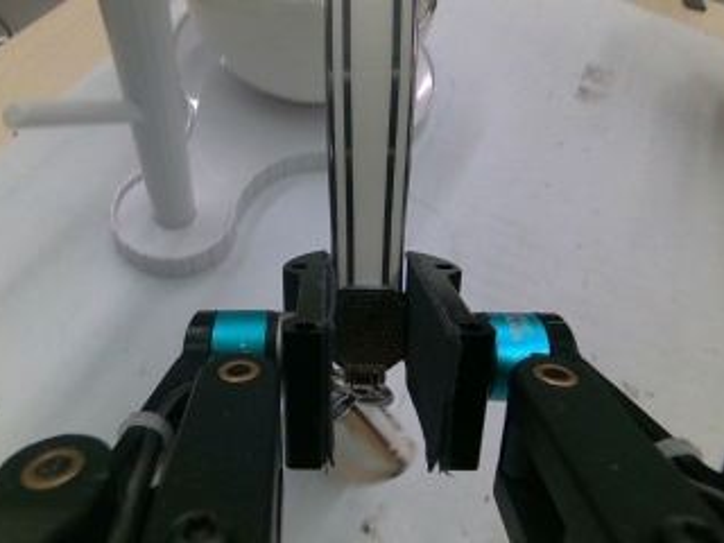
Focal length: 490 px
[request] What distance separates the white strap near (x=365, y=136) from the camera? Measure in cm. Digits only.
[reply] 8.3
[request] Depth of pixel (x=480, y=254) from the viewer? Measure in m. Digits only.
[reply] 0.272
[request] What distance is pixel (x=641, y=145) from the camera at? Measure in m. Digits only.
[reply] 0.352
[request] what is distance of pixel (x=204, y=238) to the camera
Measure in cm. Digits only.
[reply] 22.6
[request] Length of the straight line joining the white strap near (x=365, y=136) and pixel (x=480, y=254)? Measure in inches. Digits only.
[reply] 7.8
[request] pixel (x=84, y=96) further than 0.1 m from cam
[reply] yes
